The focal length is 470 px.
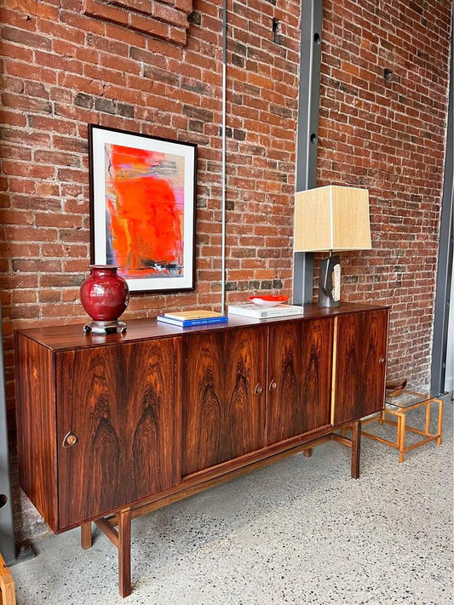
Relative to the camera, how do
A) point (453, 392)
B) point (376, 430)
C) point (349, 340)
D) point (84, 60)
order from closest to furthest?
1. point (84, 60)
2. point (349, 340)
3. point (376, 430)
4. point (453, 392)

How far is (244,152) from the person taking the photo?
10.0 ft

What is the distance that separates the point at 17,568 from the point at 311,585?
1.36 meters

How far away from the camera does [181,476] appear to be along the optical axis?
218 cm

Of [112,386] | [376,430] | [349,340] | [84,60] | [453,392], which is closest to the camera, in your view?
[112,386]

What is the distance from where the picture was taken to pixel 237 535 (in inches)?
96.5

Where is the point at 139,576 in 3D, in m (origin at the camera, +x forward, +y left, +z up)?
(2.15, 0.40, -1.26)

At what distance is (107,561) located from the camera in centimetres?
226

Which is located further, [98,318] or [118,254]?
[118,254]

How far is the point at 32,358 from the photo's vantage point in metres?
1.92

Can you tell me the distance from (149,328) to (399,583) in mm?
1641

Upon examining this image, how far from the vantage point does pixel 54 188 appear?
7.42 ft

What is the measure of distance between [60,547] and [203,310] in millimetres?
1473

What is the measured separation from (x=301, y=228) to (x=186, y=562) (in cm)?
215

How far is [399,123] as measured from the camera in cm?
428

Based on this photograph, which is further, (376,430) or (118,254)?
(376,430)

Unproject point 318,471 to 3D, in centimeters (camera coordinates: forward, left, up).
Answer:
(320, -63, -116)

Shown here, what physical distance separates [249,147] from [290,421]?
5.82ft

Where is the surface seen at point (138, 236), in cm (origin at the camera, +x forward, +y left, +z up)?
(257, 49, 37)

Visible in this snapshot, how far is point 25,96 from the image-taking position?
2.14 metres

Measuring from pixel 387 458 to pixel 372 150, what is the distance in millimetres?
2539

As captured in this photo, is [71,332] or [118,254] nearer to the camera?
[71,332]

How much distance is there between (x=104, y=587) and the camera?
2.08 metres
